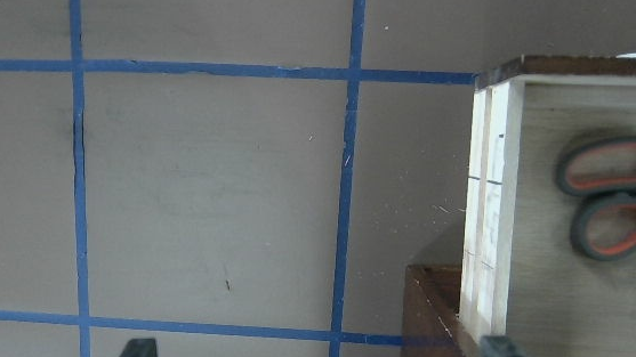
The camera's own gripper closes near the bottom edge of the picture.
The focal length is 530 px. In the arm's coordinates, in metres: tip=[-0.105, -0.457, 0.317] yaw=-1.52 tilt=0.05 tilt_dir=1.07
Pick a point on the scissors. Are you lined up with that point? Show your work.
Scissors: pixel (596, 171)
Spot straight below the gripper: (316, 192)
Error right in the picture: about 0.176 m
Error up in the picture: about 0.029 m
Picture right, in the arm's axes = (cos(yaw), sin(yaw)) = (cos(-1.52), sin(-1.52)) = (0.051, -0.999)
Picture up, in the arm's axes = (-sin(yaw), cos(yaw)) = (0.999, 0.051)
Move = error right * picture right + error up * picture up = 0.176 * (0.051, -0.999) + 0.029 * (0.999, 0.051) = (0.038, -0.174) m
New position = tip + move = (-0.105, -0.457) + (0.038, -0.174) = (-0.067, -0.631) m
Length of the move = sqrt(0.038^2 + (-0.174)^2) = 0.178 m
Lined up (within 0.02 m)? 0.178 >= 0.02, so no
